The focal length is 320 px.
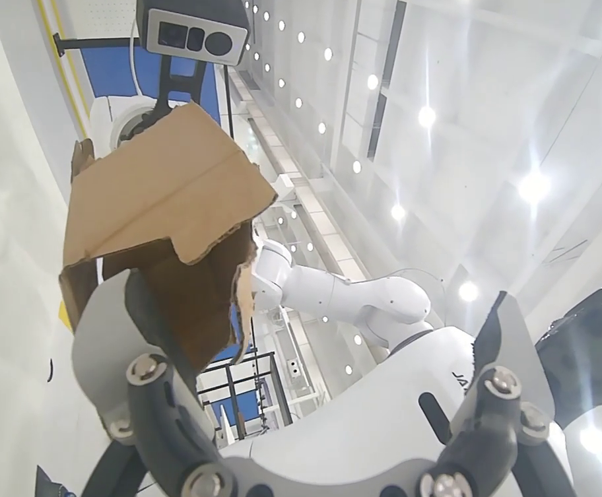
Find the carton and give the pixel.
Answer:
(170,202)

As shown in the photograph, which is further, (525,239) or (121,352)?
(525,239)

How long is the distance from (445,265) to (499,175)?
5.330 ft

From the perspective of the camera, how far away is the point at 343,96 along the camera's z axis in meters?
6.357

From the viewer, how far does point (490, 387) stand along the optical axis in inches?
2.83

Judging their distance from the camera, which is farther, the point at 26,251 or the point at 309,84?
the point at 309,84

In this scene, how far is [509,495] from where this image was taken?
1.021 feet

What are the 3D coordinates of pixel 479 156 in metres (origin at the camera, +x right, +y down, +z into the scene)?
(2.476, -1.295, 4.265)

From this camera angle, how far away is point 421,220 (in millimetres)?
5182

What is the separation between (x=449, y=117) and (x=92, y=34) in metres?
4.296

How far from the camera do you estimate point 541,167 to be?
3.673 m

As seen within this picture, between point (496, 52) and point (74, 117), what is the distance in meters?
4.571

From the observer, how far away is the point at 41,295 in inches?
16.09

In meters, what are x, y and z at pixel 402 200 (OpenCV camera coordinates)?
(1.804, -0.844, 5.553)

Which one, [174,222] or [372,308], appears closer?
[174,222]

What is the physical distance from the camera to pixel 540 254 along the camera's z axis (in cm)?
378.8

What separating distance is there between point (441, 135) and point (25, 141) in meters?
5.178

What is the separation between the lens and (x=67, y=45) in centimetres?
232.7
